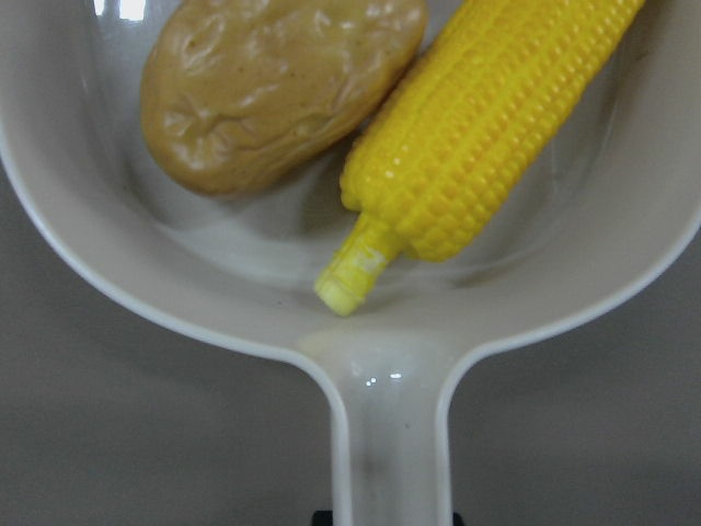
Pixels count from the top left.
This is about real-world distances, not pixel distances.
The distance from the point at 390,24 to the point at 31,494 is 21 cm.
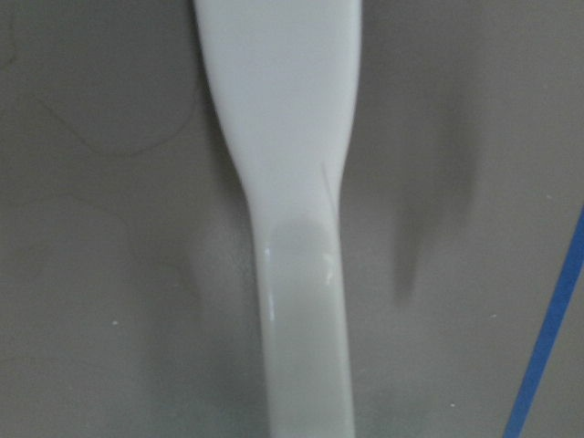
The distance from the point at 157,319 to the point at 161,228 is 4 cm.
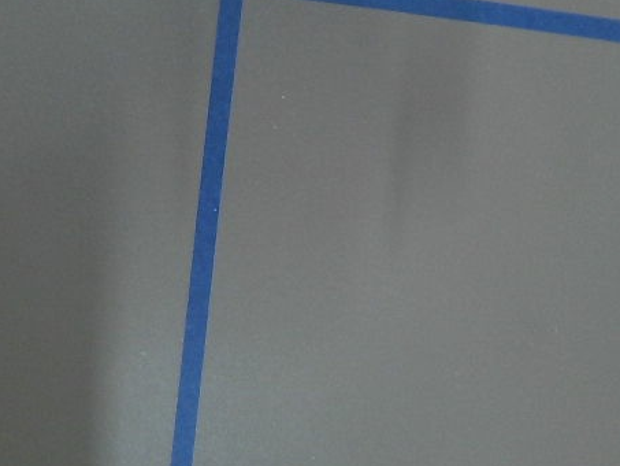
The distance from the point at 502,41 to the point at 242,370 is 20 cm.
